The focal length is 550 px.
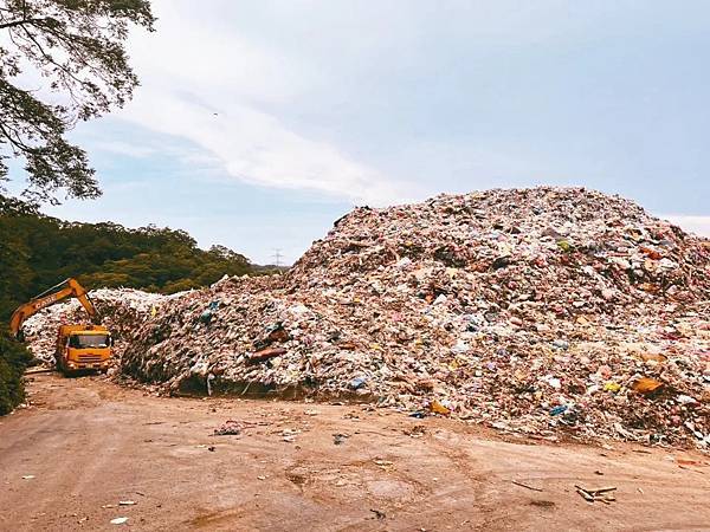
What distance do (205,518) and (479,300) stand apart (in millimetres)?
7833

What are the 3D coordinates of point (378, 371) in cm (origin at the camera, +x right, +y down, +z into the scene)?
(36, 163, 852)

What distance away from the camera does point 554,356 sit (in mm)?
8594

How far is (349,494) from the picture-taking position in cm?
445

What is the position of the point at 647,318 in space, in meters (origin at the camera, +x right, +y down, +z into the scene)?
(5.59, 1.01, 10.55)

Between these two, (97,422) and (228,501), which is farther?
(97,422)

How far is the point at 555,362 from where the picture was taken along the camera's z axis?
8344 millimetres

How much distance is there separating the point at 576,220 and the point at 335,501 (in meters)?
12.6

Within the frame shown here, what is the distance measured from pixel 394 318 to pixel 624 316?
452 centimetres

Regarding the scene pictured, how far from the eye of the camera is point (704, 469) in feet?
18.6

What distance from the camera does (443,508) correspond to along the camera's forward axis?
419 centimetres

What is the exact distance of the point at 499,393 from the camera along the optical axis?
773 cm

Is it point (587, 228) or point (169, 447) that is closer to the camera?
point (169, 447)

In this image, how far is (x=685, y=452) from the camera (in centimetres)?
625

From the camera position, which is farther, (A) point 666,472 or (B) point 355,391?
(B) point 355,391

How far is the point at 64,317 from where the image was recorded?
22.8 m

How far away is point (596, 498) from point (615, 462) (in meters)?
1.33

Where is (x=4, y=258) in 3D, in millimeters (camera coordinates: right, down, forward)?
(-6384, -140, 10055)

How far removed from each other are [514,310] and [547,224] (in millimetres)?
4750

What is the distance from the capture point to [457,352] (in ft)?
29.6

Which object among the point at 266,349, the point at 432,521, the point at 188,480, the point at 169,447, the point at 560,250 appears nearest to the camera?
the point at 432,521

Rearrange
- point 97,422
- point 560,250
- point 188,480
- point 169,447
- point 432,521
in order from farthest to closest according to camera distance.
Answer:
1. point 560,250
2. point 97,422
3. point 169,447
4. point 188,480
5. point 432,521

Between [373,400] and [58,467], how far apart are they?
4080 millimetres
